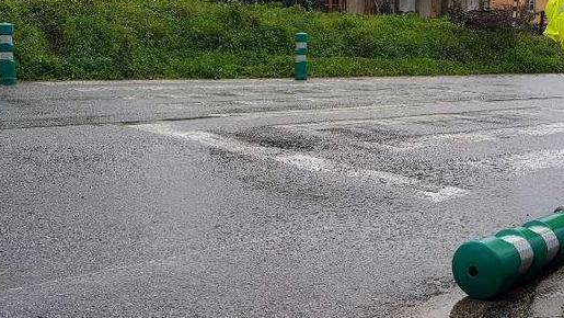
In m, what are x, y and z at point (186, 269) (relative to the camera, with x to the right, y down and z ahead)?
(-0.47, 0.55, 4.02)

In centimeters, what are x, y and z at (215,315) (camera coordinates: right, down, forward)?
(-28, 67, 345)

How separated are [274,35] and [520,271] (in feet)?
55.4

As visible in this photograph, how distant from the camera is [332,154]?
7.07 metres

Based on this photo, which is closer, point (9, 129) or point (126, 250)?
point (126, 250)

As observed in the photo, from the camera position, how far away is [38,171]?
6114 mm

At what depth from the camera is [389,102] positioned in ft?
38.0

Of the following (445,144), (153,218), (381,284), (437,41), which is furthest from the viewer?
(437,41)

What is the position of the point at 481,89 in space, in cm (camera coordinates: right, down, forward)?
(377, -132, 1500)

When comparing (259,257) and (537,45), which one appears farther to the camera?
(537,45)

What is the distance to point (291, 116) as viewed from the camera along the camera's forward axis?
949cm

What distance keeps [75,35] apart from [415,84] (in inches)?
271

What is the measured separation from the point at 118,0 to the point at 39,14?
8.77ft

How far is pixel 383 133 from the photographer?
27.5 ft

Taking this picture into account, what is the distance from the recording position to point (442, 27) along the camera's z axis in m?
24.1

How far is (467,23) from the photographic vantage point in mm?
24352

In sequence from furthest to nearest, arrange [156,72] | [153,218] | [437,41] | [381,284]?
[437,41] → [156,72] → [153,218] → [381,284]

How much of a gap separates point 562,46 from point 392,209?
148cm

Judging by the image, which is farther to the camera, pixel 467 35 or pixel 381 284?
pixel 467 35

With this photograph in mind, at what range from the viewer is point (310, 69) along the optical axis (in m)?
18.2

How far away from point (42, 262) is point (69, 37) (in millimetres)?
13082

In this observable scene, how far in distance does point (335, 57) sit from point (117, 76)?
671cm

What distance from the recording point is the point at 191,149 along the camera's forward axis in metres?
7.11
